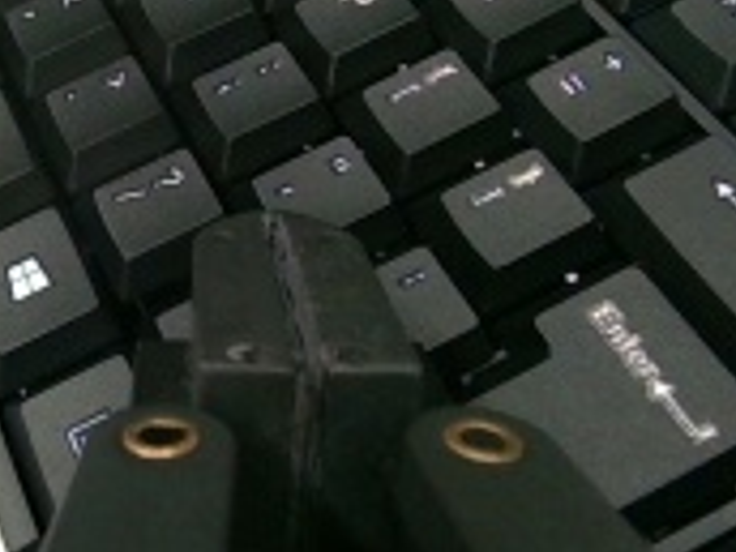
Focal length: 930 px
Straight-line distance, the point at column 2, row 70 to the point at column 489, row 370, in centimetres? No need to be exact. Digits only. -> 9
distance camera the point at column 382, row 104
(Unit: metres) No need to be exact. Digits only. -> 0.13
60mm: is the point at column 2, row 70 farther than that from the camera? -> yes
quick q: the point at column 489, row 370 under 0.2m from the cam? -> yes
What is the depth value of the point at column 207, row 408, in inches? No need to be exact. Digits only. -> 3
